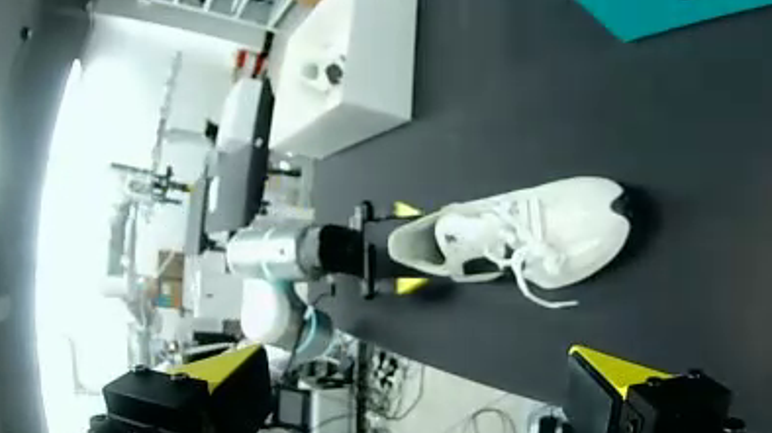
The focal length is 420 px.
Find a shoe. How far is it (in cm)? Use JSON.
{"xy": [549, 234], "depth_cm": 39.1}
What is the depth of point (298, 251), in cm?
61.3
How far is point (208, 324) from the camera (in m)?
4.216
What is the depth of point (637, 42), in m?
0.393
